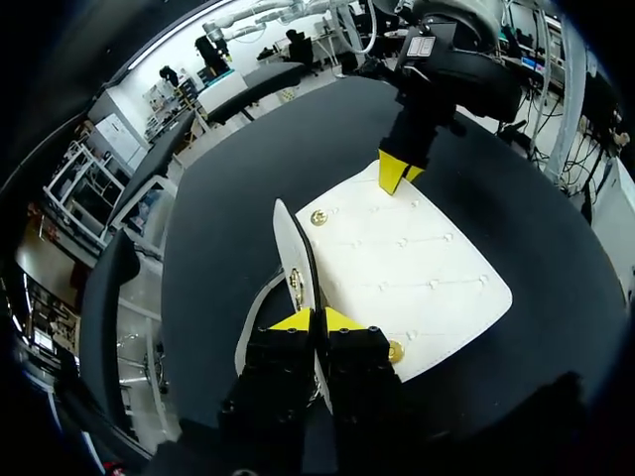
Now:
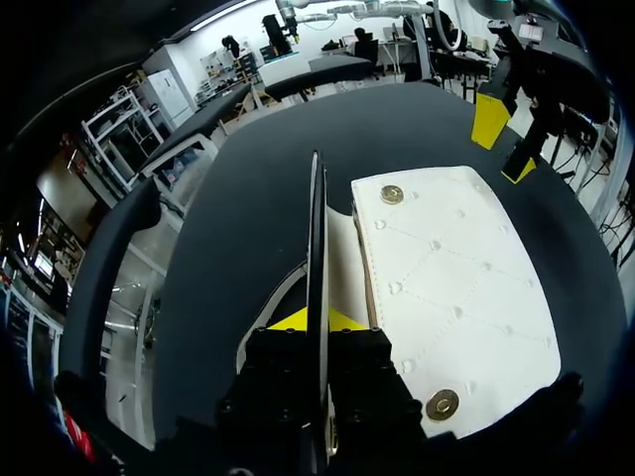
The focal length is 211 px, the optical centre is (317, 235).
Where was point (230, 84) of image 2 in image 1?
[175, 114]
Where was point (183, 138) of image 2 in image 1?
[141, 183]
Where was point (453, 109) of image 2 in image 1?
[383, 98]
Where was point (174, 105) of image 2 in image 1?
[126, 148]
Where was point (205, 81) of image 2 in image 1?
[151, 117]
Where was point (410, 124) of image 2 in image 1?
[341, 127]
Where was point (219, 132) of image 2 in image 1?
[175, 165]
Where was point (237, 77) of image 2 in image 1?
[181, 106]
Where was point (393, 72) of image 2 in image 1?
[330, 65]
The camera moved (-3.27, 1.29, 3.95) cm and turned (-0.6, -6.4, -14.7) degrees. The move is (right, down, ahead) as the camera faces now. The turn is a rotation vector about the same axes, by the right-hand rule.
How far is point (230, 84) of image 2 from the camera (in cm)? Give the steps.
Same point in image 1: (175, 114)
Lens distortion: too large to triangulate
Estimated depth: about 362.4 cm
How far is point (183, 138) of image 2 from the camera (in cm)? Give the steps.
Same point in image 1: (141, 183)
Lens distortion: too large to triangulate
Estimated depth: about 104.3 cm
